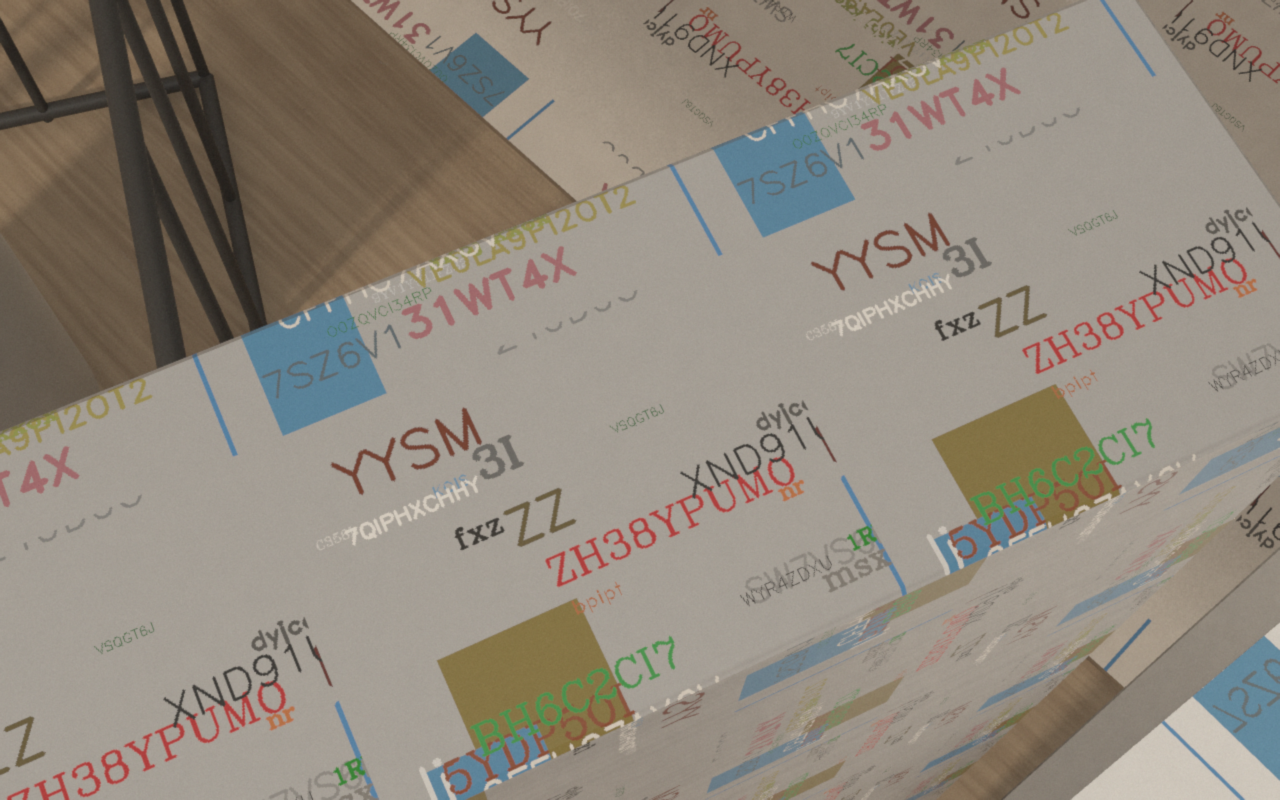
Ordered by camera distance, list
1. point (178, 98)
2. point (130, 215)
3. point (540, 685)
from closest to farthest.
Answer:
point (540, 685) → point (130, 215) → point (178, 98)

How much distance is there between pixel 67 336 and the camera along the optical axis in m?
0.466

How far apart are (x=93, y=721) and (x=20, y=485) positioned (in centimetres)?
2.7

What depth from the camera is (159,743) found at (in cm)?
16.9

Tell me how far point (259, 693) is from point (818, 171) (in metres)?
0.085

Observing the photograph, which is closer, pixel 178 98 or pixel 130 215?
pixel 130 215

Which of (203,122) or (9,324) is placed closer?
(9,324)

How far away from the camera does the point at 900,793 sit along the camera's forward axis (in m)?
0.380

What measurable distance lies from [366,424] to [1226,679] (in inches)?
7.68

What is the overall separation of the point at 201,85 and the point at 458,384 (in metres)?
0.371

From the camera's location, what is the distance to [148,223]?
301mm

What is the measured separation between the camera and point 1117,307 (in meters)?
0.191

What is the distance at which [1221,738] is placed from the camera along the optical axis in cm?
32.1

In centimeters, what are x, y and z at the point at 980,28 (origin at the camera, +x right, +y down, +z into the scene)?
(29.6, -32.3, 148.6)

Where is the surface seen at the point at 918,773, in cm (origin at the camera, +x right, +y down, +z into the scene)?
(5.8, 7.8, 35.8)

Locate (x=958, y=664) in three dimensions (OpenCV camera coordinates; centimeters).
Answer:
(4.5, 3.7, 24.1)

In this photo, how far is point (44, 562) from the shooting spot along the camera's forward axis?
17.6 cm

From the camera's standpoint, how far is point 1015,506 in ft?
0.595

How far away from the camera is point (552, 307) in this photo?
189 mm

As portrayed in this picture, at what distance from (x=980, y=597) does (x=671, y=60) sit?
4.275 ft

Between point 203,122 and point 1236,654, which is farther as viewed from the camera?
point 203,122

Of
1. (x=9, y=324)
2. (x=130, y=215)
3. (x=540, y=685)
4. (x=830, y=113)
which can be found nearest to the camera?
(x=540, y=685)

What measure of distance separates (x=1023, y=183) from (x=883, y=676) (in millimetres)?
66
